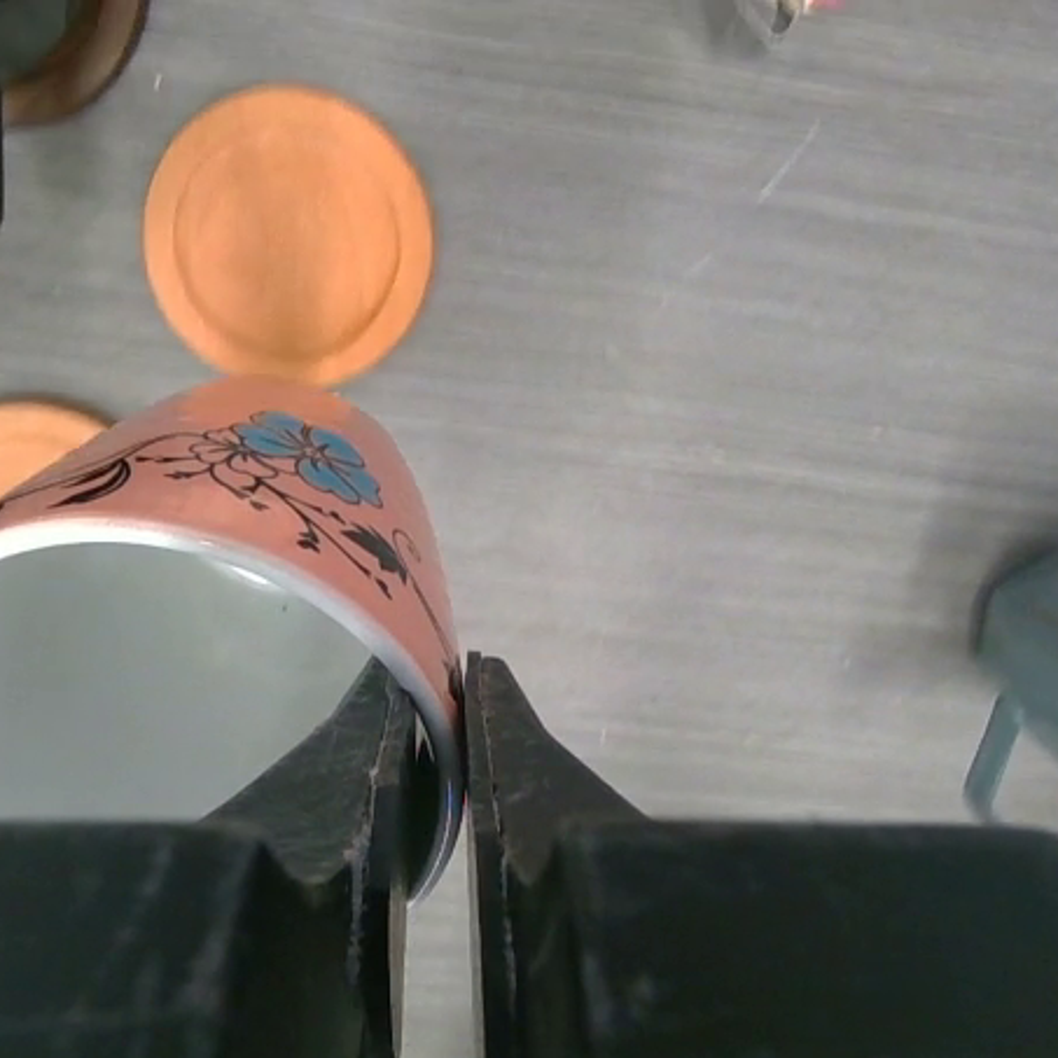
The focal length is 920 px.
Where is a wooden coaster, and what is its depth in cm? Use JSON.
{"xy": [290, 216], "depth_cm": 28.1}
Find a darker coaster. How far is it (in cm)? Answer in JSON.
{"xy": [82, 52], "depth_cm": 26.2}
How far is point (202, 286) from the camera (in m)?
0.286
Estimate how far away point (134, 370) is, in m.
0.296
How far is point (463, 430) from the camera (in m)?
0.311
